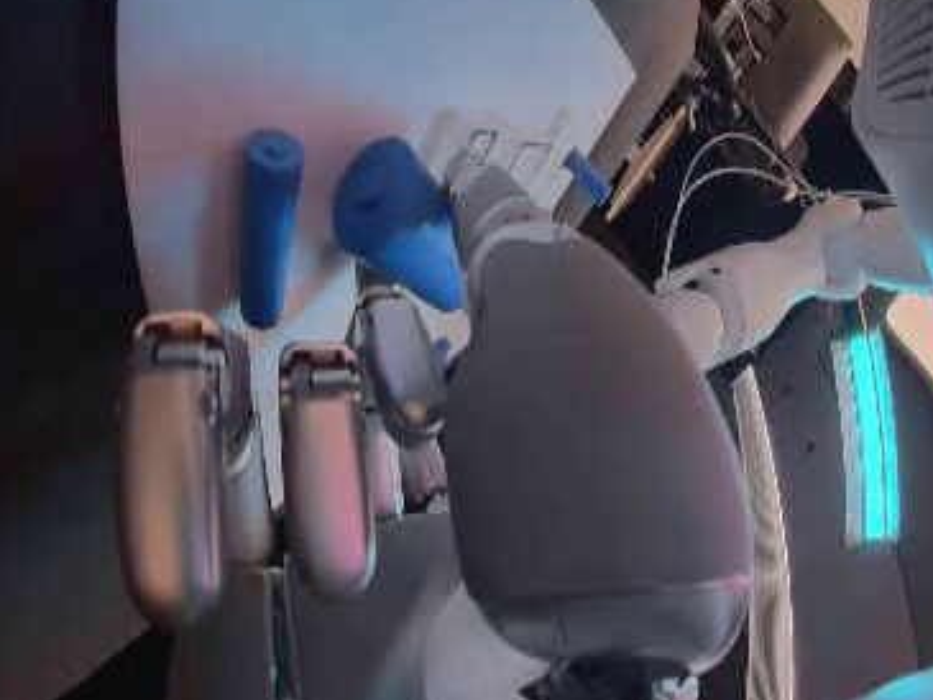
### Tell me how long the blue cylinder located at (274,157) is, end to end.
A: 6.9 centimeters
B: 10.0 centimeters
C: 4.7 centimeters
C

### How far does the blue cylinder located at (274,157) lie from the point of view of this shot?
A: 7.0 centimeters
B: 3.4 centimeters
A

